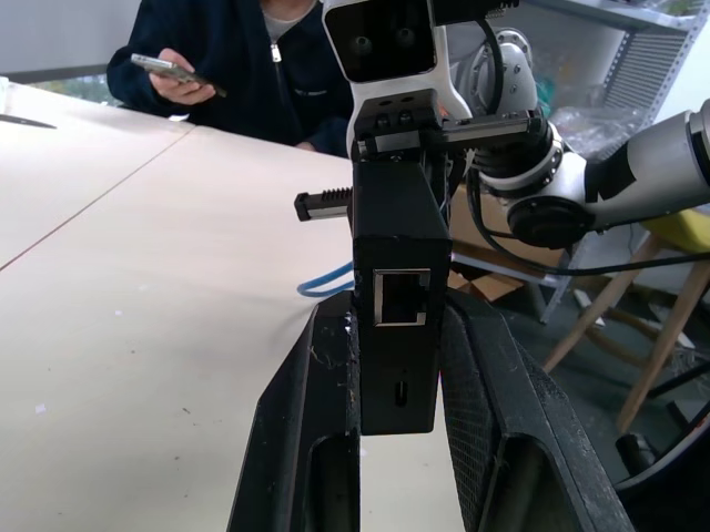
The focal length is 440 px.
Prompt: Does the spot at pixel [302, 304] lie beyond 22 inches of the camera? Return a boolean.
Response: false

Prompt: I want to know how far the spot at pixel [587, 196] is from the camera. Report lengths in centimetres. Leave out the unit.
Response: 32.6

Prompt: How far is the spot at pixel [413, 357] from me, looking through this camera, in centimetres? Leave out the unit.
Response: 9.6

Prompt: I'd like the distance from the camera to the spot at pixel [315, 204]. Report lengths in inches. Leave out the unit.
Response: 7.5

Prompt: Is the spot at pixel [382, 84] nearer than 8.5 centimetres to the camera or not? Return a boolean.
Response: false

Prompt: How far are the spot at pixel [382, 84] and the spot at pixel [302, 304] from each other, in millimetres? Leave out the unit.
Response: 220

